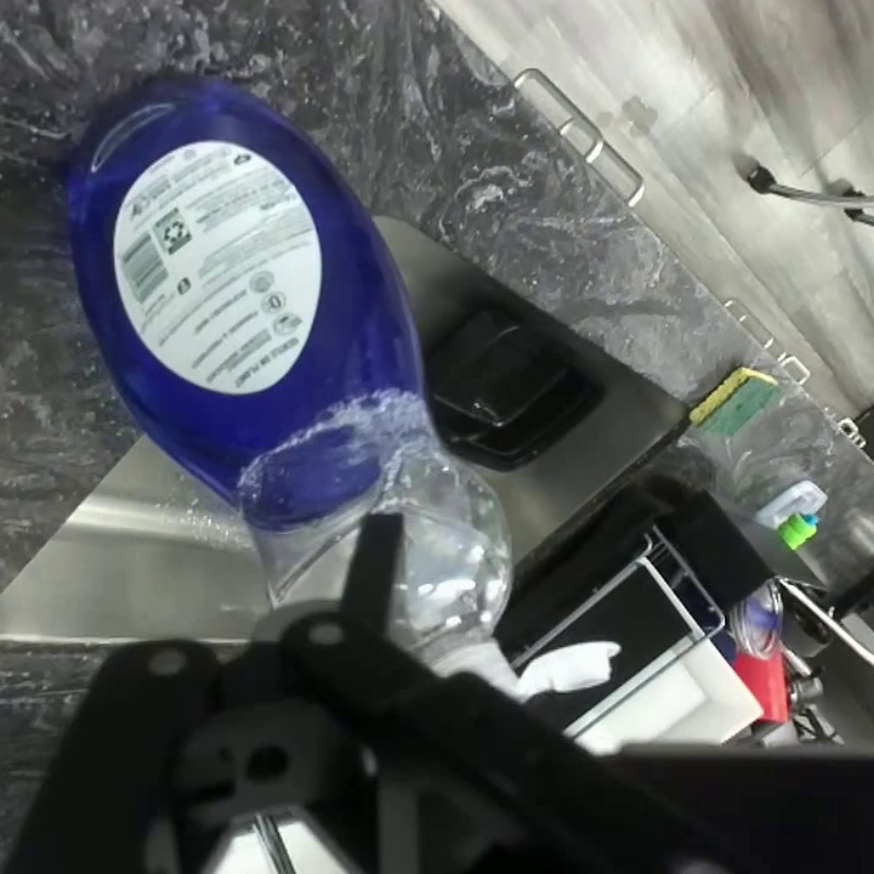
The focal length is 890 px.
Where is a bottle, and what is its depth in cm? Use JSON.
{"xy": [242, 293], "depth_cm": 28.6}
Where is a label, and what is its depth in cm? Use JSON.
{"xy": [215, 222], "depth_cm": 30.2}
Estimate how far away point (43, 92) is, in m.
0.325
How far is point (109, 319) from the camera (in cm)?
31.3
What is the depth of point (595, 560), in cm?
93.6
